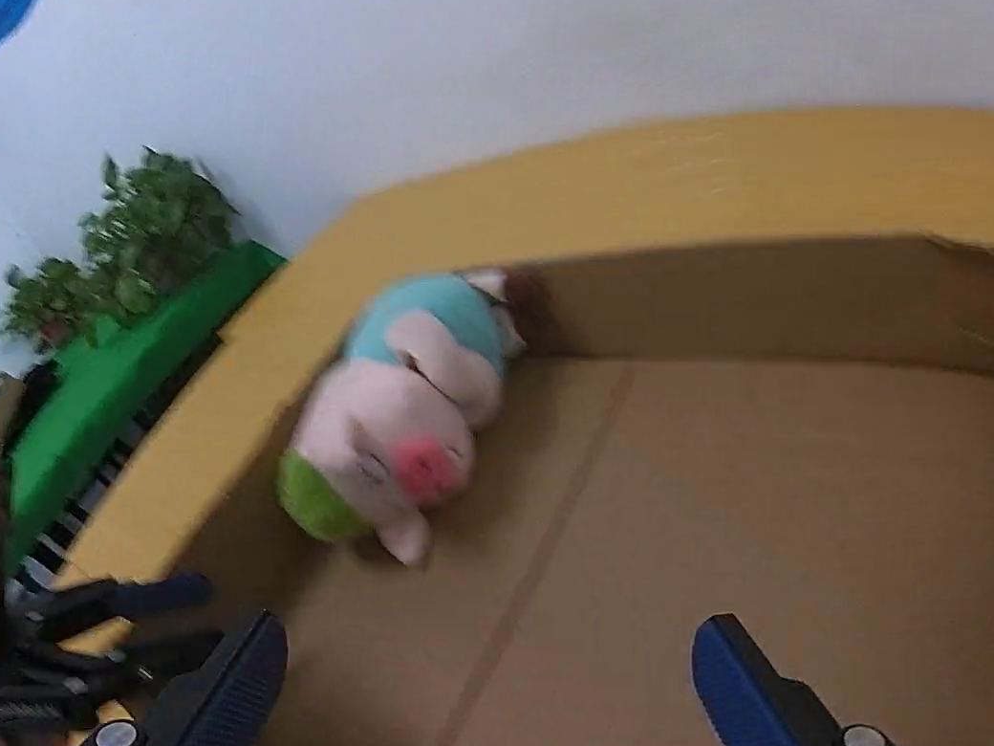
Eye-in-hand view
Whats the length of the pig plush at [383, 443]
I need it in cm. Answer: It comes to about 17.7 cm.
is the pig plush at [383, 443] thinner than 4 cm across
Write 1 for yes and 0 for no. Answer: 0
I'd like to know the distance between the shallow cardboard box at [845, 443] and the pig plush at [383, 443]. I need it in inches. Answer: Straight line: 9.5 in.
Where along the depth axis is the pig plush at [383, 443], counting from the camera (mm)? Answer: I'd estimate 300 mm.
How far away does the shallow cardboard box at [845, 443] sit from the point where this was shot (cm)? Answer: It's about 26.3 cm away.
